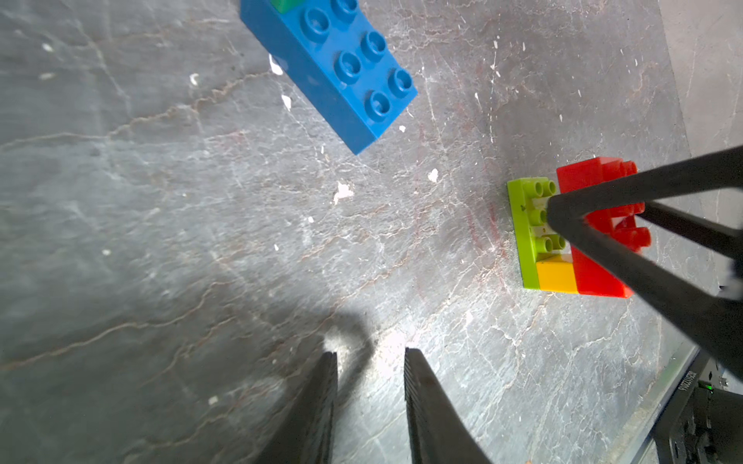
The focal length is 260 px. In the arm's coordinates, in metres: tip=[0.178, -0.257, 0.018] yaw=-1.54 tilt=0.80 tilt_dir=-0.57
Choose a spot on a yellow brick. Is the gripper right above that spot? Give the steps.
Yellow brick: pixel (555, 273)
Where the gripper would land: (359, 361)
Gap right in the image ≈ 0.110 m
Gap up in the image ≈ 0.031 m
Image right, in the arm's axes = (cos(yaw), sin(yaw)) = (cos(-1.54), sin(-1.54)) = (0.031, -1.000)
Image up, in the arm's axes = (-sin(yaw), cos(yaw)) = (1.000, 0.031)
Move = gap right × image right + gap up × image up = 0.110 × (0.031, -1.000) + 0.031 × (1.000, 0.031) = (0.034, -0.109) m
Goal = tip + move = (0.178, -0.257) + (0.034, -0.109) = (0.212, -0.366) m
Distance to move = √(0.034² + (-0.109)²) = 0.114 m
Lined up (within 0.02 m)? 0.114 ≥ 0.02, so no
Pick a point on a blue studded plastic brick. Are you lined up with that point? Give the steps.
Blue studded plastic brick: pixel (323, 42)
Where the gripper would land: (359, 361)
Gap right in the image ≈ -0.026 m
Gap up in the image ≈ 0.107 m
Image right, in the arm's axes = (cos(yaw), sin(yaw)) = (cos(-1.54), sin(-1.54)) = (0.031, -1.000)
Image up, in the arm's axes = (-sin(yaw), cos(yaw)) = (1.000, 0.031)
Move = gap right × image right + gap up × image up = -0.026 × (0.031, -1.000) + 0.107 × (1.000, 0.031) = (0.106, 0.029) m
Goal = tip + move = (0.178, -0.257) + (0.106, 0.029) = (0.284, -0.228) m
Distance to move = √(0.106² + 0.029²) = 0.110 m
Lined up (within 0.02 m)? 0.110 ≥ 0.02, so no
